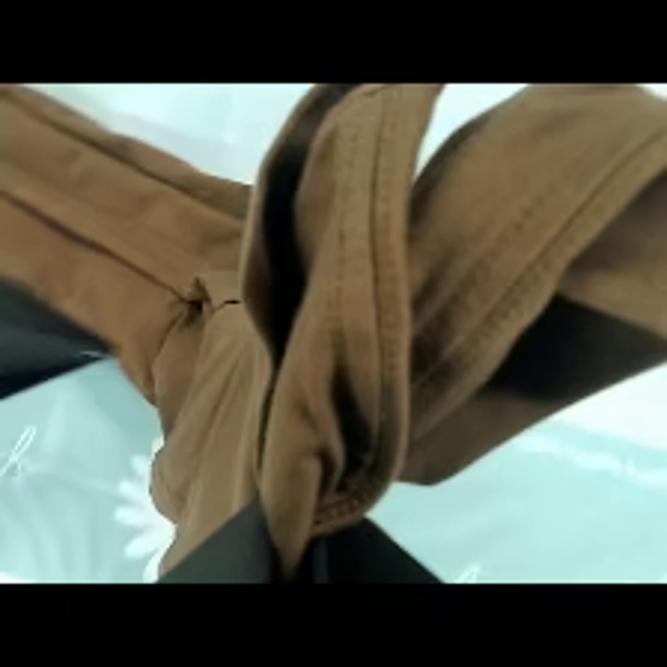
Compute the depth of the spot at x=659, y=460 in camera coordinates. (in meters) Just the number. 0.409
How far back from the lens is the spot at x=177, y=183, in meters? Just the number. 0.449
Roughly how far is the spot at x=659, y=460 from the spot at x=248, y=174 in the actual scene, in meters? Just the number. 0.307
How far from the spot at x=483, y=543 is the spot at x=632, y=483, in meters? Just the number. 0.096
The spot at x=641, y=495 — depth, in meters? Just the number. 0.414
Compared with the spot at x=632, y=483, is the spot at x=52, y=513 closer to the camera? True or false? false
Estimate the camera's range to the spot at x=248, y=174. (in meters) Just the number. 0.439
